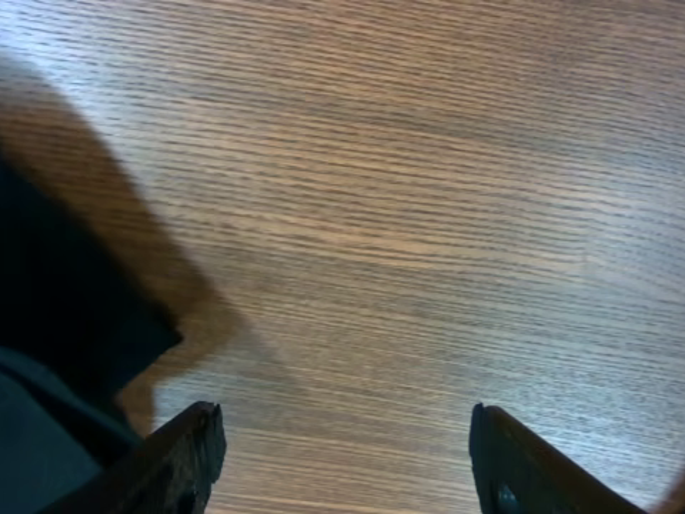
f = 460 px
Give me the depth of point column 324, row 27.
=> Depth: 0.160 m.
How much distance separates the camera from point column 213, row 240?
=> I'd estimate 0.181 m.
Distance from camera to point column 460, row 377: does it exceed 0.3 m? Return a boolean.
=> false
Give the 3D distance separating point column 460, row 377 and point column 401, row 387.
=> About 0.025 m.
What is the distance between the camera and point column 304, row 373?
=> Roughly 0.196 m.
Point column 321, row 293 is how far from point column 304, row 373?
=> Just about 0.037 m.
